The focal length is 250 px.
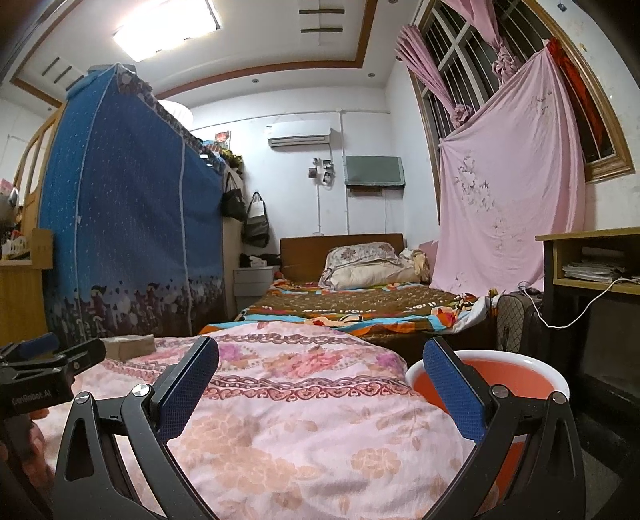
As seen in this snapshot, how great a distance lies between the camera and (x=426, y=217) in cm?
214.0

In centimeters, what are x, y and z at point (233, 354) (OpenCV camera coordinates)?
(-13.4, 14.0, 36.4)

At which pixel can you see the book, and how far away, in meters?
[130,346], 0.335 meters

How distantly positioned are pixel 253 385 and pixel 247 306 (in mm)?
2127

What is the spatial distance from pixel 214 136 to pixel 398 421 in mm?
3505

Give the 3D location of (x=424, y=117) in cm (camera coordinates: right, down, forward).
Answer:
(98.2, -137.1, 179.8)

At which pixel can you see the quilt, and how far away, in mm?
(280, 400), 223 mm

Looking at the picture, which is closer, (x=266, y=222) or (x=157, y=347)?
(x=157, y=347)

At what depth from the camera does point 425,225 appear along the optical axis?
2.207 m

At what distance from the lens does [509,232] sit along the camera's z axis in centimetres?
101.6

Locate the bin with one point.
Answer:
(520, 380)

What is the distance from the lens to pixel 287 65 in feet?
7.572

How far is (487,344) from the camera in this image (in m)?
0.743

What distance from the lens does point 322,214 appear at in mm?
2755

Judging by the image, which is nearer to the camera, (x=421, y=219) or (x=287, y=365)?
(x=287, y=365)

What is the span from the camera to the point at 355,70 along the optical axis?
239.8cm

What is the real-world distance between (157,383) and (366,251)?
7.485ft

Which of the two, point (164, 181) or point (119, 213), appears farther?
point (164, 181)

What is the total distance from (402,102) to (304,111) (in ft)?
4.099

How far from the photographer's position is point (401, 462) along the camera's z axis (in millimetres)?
124
